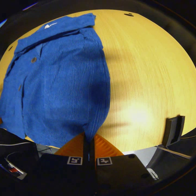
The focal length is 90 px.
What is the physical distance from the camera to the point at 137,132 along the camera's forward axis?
0.152 m

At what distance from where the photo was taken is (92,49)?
0.557 ft

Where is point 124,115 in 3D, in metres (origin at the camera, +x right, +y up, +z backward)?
(0.053, -0.037, -0.160)

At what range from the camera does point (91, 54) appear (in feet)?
0.561

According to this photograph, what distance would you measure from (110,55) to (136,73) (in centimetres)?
7.4

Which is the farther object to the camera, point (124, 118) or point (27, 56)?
point (27, 56)

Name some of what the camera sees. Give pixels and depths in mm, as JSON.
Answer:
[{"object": "garment", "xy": [57, 81], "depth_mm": 170}, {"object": "table", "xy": [155, 76], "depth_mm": 160}]

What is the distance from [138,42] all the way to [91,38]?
5.07 inches

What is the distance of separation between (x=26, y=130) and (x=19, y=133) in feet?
0.170

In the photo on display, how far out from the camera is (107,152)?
8.2 cm

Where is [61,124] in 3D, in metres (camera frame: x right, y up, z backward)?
(-0.072, -0.062, -0.156)

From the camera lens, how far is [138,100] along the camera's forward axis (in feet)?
0.525

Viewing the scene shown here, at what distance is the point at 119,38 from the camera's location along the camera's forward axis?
18.2 centimetres

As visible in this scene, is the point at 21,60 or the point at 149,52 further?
the point at 21,60

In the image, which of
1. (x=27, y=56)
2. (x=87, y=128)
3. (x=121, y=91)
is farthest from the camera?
(x=27, y=56)

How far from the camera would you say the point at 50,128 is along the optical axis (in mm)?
155

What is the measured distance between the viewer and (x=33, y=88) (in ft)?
0.553

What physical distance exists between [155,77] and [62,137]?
247mm
